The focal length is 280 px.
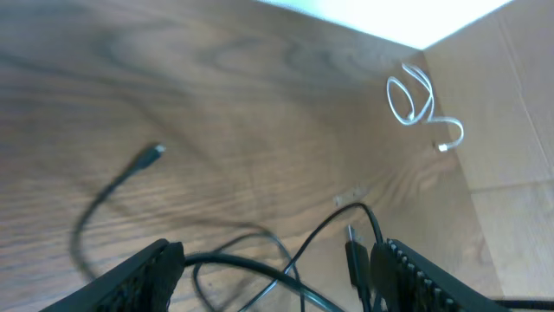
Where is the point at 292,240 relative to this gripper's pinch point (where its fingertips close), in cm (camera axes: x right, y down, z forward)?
(1.7, 6.6, 23.9)

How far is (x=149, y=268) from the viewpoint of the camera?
79 millimetres

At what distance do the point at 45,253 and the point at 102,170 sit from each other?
0.226 ft

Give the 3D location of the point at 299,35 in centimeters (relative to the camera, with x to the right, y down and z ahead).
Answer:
(3.2, -19.1, 44.6)

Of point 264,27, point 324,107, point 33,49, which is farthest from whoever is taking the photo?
point 324,107

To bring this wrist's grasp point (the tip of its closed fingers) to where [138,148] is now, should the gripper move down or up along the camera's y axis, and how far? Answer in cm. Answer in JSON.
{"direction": "up", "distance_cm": 4.1}

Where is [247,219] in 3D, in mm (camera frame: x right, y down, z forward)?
(-34, 68, 303)

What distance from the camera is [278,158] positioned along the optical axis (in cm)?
35.4

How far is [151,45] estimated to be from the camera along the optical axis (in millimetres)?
284

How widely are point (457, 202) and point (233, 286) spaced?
2.063 feet

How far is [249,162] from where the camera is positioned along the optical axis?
1.062ft

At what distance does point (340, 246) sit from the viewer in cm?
38.4

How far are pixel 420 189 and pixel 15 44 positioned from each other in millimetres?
629

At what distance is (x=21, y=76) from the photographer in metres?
0.21

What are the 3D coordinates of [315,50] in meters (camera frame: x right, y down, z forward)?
(0.060, -0.174, 0.464)

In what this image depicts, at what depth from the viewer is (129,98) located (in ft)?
0.84

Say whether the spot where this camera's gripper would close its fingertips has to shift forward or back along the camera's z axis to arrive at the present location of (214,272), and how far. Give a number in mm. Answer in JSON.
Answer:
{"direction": "forward", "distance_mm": 171}

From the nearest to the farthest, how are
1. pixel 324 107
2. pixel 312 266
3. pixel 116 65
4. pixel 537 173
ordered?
1. pixel 116 65
2. pixel 312 266
3. pixel 324 107
4. pixel 537 173

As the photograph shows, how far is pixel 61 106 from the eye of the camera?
8.75 inches

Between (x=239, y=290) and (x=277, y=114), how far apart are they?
8.39 inches

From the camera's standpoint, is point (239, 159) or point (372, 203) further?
point (372, 203)

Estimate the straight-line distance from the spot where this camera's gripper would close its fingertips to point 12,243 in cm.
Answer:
20.1

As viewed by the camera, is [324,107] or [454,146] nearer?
[324,107]

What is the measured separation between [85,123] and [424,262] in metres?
0.26

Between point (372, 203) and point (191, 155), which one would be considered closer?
point (191, 155)

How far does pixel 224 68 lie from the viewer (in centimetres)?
33.5
